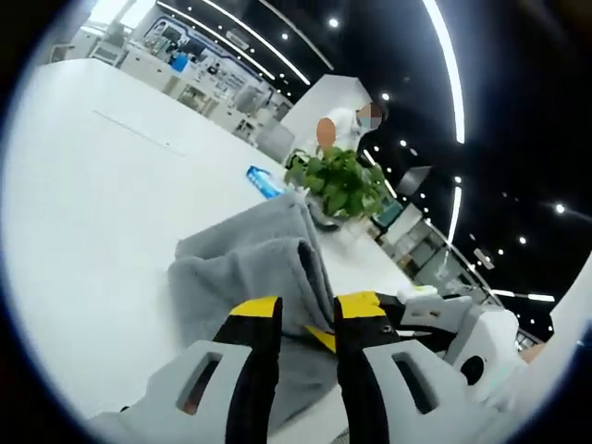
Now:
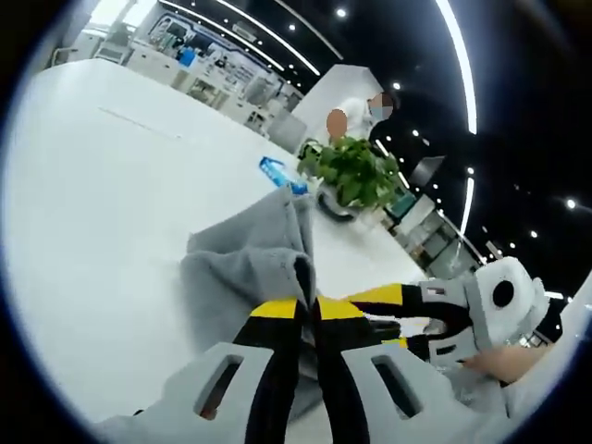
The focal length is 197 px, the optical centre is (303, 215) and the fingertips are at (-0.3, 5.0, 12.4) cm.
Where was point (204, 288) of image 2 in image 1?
[191, 293]
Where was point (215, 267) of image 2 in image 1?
[202, 273]
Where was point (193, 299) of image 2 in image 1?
[181, 304]
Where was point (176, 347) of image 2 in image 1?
[162, 350]
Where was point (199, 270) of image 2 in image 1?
[186, 276]
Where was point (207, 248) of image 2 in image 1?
[195, 253]
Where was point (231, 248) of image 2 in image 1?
[218, 253]
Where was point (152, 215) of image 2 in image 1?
[140, 223]
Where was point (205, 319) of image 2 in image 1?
[192, 323]
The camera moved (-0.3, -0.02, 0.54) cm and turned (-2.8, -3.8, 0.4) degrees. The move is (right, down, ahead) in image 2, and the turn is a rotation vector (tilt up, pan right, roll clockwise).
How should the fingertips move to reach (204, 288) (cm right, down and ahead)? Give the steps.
Same point in image 1: (191, 293)
Lens distortion: too large to triangulate
Estimated depth ≈ 14.4 cm
Right of the camera ≈ -8.4 cm
Down from the camera ≈ 6.2 cm
From the fingertips = (right, down, depth) − fingertips = (-8.4, 6.2, 14.4) − (-0.3, 5.0, 12.4) = (-8.1, 1.2, 2.0) cm
Between the fingers? no
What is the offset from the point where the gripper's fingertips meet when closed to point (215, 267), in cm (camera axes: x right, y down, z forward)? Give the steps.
Same point in image 1: (202, 273)
Lens distortion: too large to triangulate
Estimated depth ≈ 14.5 cm
Right of the camera ≈ -7.1 cm
Down from the camera ≈ 4.3 cm
From the fingertips = (right, down, depth) − fingertips = (-7.1, 4.3, 14.5) − (-0.3, 5.0, 12.4) = (-6.8, -0.7, 2.1) cm
Between the fingers? no
